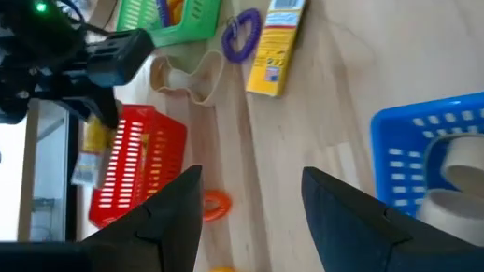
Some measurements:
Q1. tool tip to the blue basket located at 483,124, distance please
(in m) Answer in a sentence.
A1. I'd put it at 0.135 m.

